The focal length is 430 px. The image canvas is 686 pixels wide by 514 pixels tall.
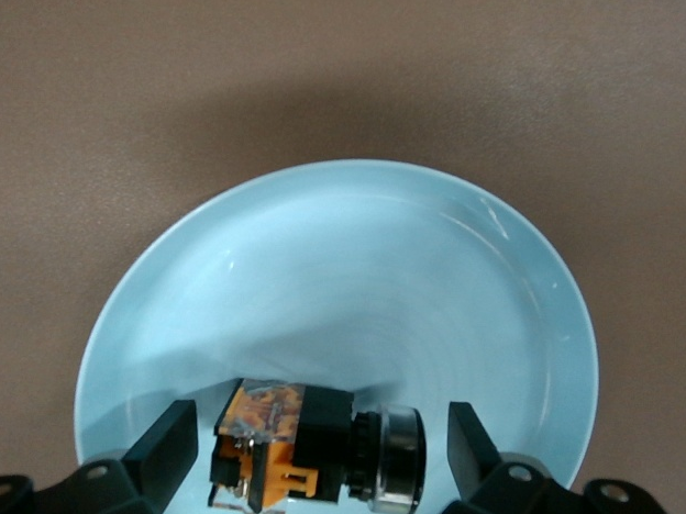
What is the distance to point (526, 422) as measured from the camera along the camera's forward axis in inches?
6.83

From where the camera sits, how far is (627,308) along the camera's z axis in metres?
0.18

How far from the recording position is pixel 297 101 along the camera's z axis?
14.4 centimetres

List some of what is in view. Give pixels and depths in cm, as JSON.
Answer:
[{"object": "light blue plate", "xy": [356, 259], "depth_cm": 15.1}, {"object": "orange switch", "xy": [311, 446], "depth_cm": 13.0}]

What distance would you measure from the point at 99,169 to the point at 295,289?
76 mm

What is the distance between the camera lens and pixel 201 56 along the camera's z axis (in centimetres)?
13.8

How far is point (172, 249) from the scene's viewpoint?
134mm

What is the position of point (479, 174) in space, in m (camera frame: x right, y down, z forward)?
(0.051, -0.031, 0.158)

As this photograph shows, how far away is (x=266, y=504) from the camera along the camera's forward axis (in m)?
0.13

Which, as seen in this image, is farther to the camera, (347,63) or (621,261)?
(621,261)

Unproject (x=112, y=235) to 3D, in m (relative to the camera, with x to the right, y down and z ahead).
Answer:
(-0.078, -0.007, 0.145)

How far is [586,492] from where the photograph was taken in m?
0.10

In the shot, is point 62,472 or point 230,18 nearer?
point 230,18

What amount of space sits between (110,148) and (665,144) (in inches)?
8.03

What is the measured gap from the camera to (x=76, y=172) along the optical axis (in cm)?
14.0

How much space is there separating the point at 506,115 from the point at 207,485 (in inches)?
7.05

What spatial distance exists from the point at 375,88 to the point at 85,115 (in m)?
0.10
